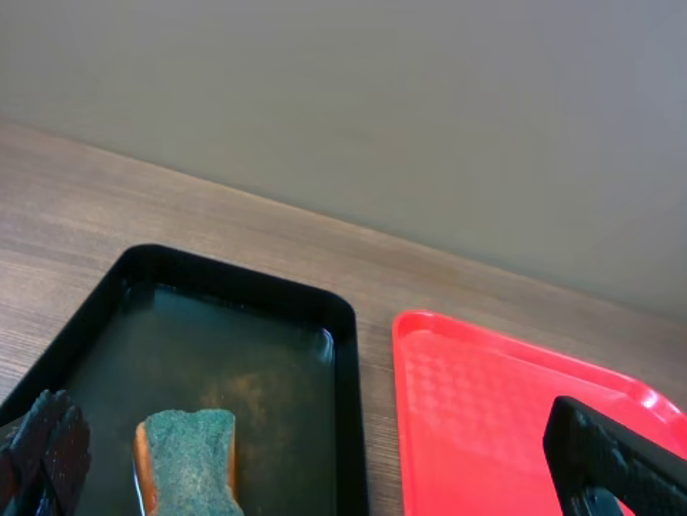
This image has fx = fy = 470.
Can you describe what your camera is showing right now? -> An orange sponge with a green scouring side sits in a dark pan on a wooden surface, beside a red tray, with parts of a gripper at the lower edges and a plain grey wall behind.
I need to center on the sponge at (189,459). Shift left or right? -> Pretty sure it's left.
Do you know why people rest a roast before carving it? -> Resting lets the juices settle back into the meat, so less runs out when it is cut.
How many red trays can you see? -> I can see one red tray.
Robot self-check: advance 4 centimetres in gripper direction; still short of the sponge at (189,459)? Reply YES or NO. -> YES.
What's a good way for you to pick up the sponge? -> Grip it gently by its opposite sides, since it is soft and will squash, and lift it straight up clear of the pan's rim.
